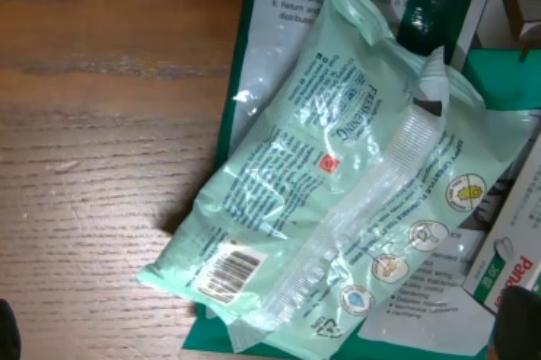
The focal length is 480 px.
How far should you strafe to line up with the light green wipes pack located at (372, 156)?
1.5 in right.
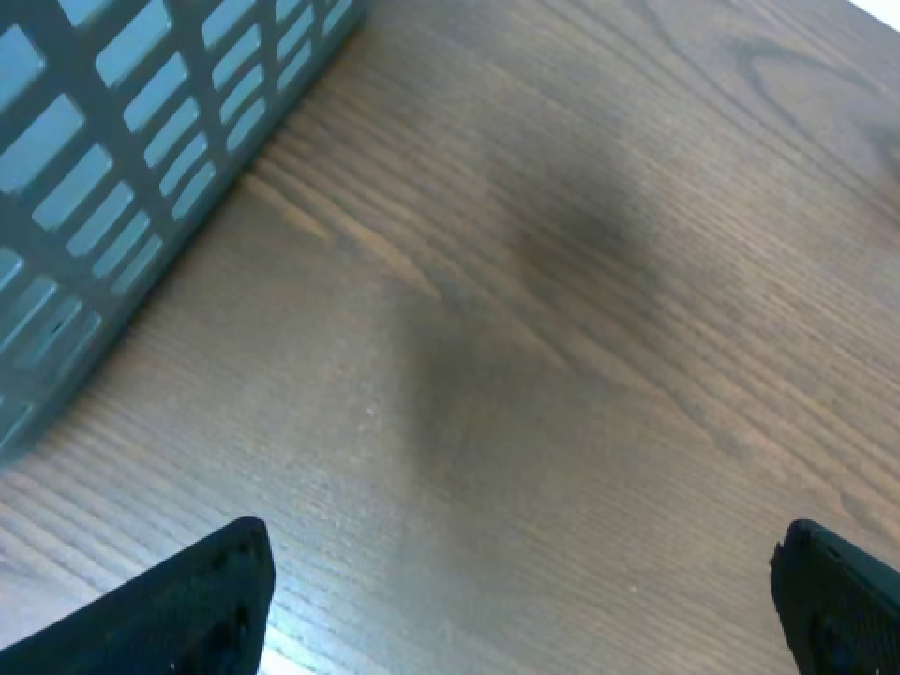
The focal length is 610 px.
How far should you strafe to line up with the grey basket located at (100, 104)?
4.3 in left.
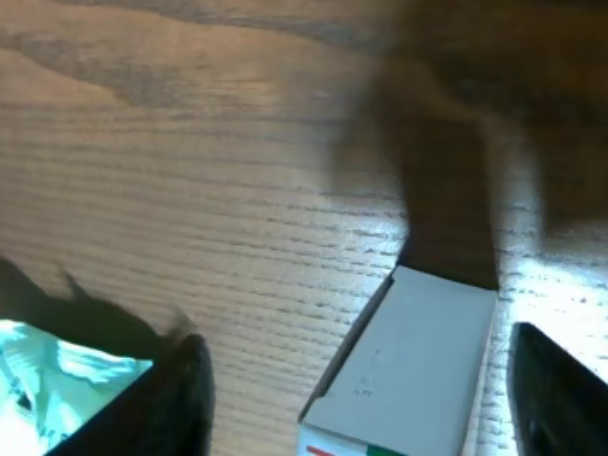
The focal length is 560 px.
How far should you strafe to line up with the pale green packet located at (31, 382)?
3.5 in left.
